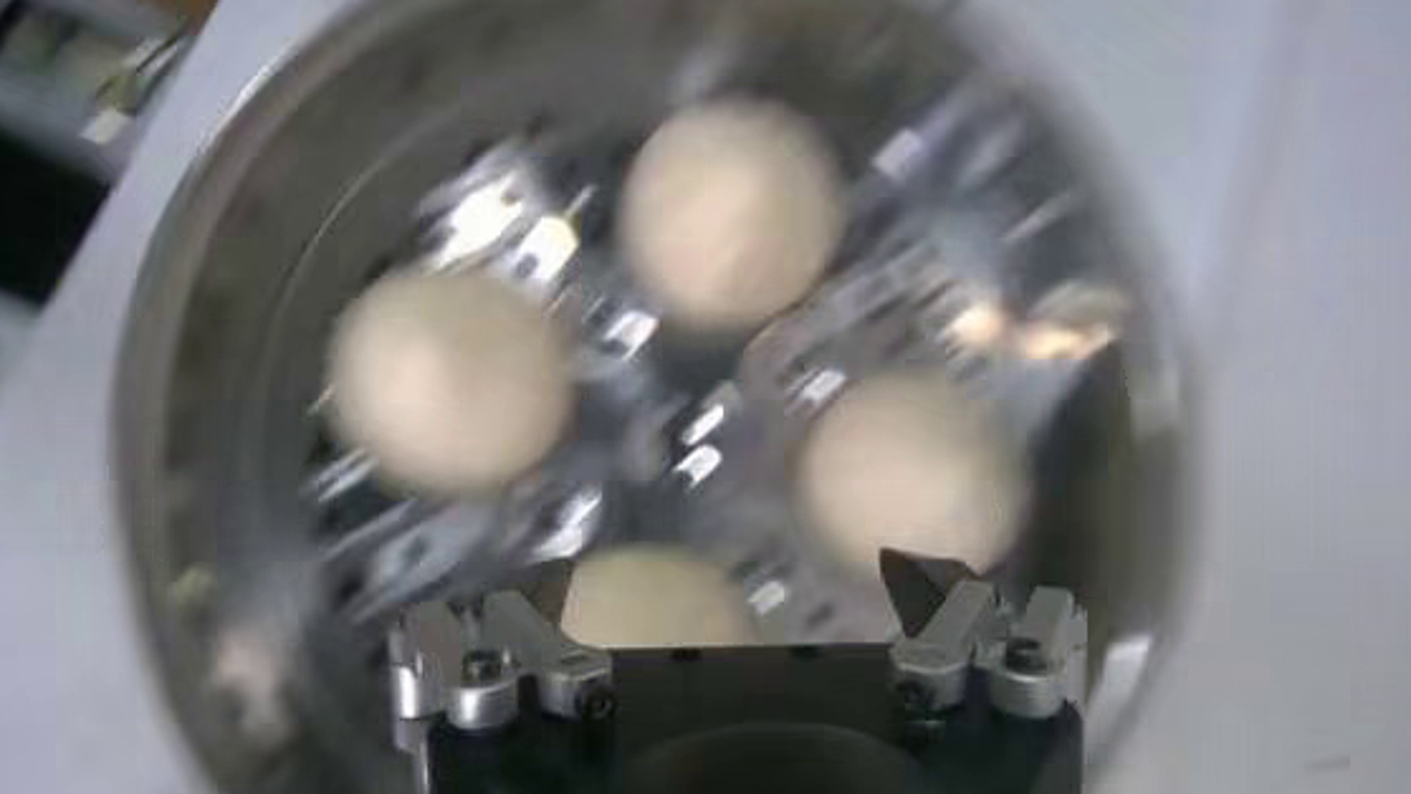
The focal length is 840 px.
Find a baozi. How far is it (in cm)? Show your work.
Location: (451, 380)
Opposite edges: (329, 383), (570, 383)
Size in the image = 570 - 329 = 241 px
Actual size ~ 7.4 cm
Distance from the camera = focal length * actual size / size in the image = 840 * 7.4 / 241 = 25.8 cm
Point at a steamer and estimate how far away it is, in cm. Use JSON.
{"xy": [198, 294], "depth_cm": 22.7}
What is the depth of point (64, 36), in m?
0.997
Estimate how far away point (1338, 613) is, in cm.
39.1
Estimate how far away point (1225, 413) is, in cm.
45.8
